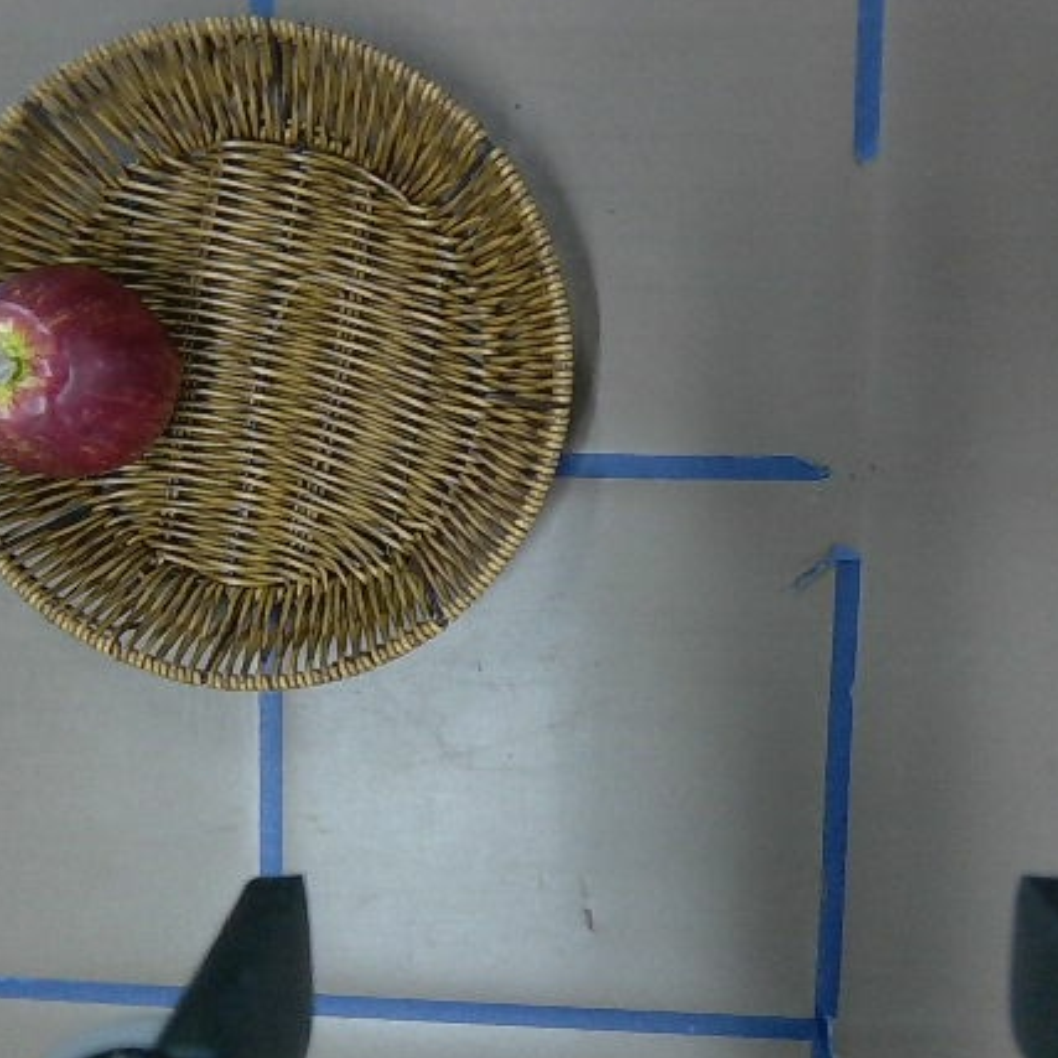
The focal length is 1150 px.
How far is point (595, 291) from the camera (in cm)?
46.5
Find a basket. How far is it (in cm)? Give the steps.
Location: (333, 241)
Edge pixels: (245, 18), (245, 690)
Size in pixels = 690 - 18 = 672 px
True size: about 25.3 cm
Distance = focal length * true size / size in pixels = 1150 * 25.3 / 672 = 43.3 cm
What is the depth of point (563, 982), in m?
0.495
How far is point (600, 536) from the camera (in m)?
0.475
